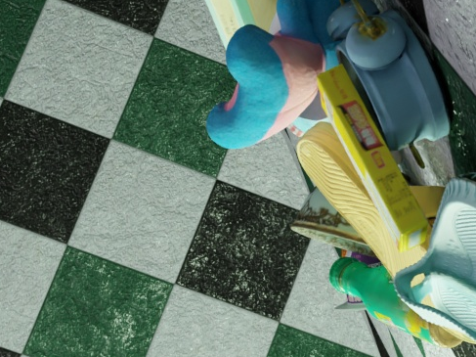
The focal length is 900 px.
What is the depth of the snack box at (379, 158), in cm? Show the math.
Edge pixels: (326, 71), (418, 246)
Real size ≈ 16.3 cm
Size in the image = √((418 − 326)² + (246 − 71)²) = 198 px
Distance from the camera = focal length × real size ÷ size in the image = 900 × 16.3 ÷ 198 = 74.1 cm
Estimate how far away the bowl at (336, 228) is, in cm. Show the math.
Edge pixels: (299, 209), (373, 255)
Real size ≈ 9.9 cm
Size in the image = √((373 − 299)² + (255 − 209)²) = 87 px
Distance from the camera = focal length × real size ÷ size in the image = 900 × 9.9 ÷ 87 = 102.4 cm
